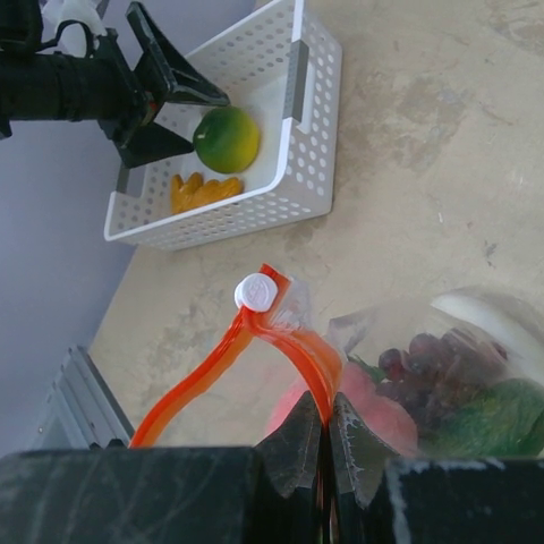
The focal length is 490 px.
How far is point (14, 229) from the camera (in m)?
0.61
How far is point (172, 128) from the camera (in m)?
0.65
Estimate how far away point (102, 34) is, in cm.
48.3
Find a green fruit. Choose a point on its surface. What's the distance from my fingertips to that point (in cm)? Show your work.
Where the fingertips would meet: at (324, 399), depth ≈ 14.6 cm
Green fruit: at (226, 135), depth ≈ 54.0 cm
Ahead = object depth - fingertip depth = 54.0 - 14.6 = 39.4 cm
Right of the fingertips ≈ -11.5 cm
Down from the fingertips ≈ -19.3 cm
Distance = √(ahead² + right² + down²) = √(39.4² + (-11.5)² + (-19.3)²) = 45.4 cm
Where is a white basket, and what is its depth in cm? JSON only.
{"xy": [269, 59], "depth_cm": 54.8}
